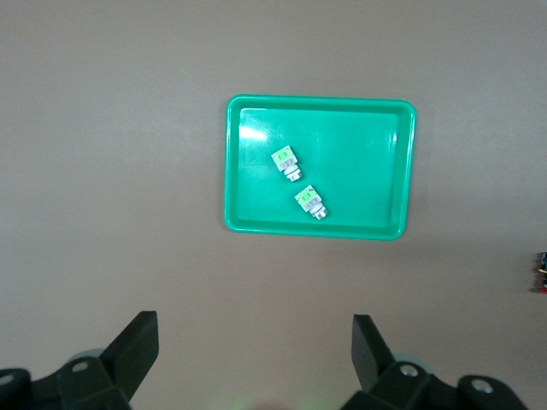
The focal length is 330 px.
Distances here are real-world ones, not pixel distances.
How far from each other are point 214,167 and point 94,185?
9.72 inches

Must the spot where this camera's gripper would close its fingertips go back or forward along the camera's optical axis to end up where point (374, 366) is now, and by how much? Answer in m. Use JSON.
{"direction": "back", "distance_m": 0.048}

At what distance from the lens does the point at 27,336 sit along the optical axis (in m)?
0.715

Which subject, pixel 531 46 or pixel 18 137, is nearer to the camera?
pixel 531 46

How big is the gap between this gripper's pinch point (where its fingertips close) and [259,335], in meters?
0.559

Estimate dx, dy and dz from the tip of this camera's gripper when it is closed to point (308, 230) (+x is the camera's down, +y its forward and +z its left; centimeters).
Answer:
(-2.2, 46.4, -7.1)

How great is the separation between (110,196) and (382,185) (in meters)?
0.532

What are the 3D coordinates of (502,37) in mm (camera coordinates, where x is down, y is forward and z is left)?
(-299, 573, -395)

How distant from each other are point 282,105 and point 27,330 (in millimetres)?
722

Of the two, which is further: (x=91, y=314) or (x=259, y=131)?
(x=91, y=314)

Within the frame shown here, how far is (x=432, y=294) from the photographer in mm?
652

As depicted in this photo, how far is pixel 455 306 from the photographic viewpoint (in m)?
0.653

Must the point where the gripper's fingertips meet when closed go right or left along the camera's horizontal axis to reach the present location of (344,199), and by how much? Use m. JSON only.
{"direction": "right", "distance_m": 0.141}

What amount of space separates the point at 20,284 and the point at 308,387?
2.122 feet

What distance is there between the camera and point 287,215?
2.114 ft

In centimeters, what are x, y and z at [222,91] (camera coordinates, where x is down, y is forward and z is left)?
(-21.7, 61.3, 9.9)

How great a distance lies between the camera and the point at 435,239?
0.636m

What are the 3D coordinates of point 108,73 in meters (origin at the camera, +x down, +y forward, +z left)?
(-0.254, 0.620, 0.317)

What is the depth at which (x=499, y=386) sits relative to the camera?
0.096 meters

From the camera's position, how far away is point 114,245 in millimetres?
672

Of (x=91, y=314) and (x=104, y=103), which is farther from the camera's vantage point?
(x=91, y=314)

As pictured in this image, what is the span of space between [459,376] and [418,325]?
143 millimetres

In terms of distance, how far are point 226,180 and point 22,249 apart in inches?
18.23

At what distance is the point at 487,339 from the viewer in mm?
661

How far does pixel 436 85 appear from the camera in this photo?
591 mm
